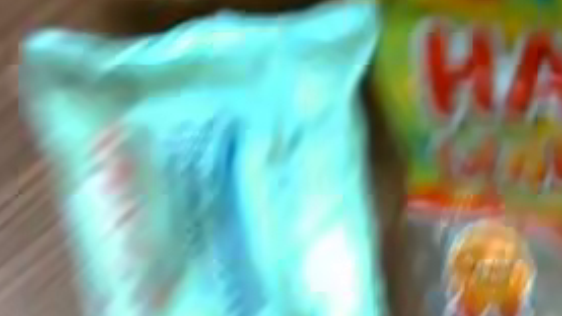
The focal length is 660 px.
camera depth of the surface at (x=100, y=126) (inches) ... 6.1
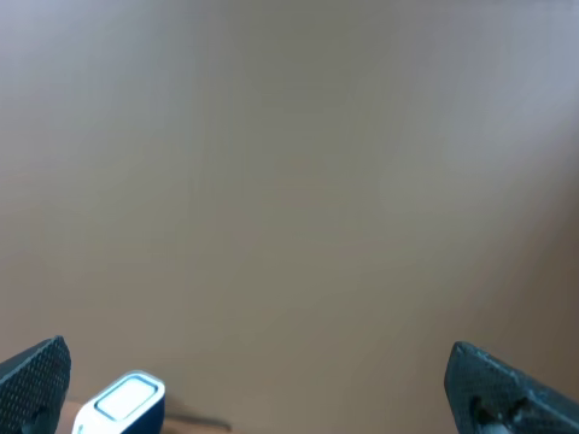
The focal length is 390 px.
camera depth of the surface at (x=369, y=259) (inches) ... 24.3
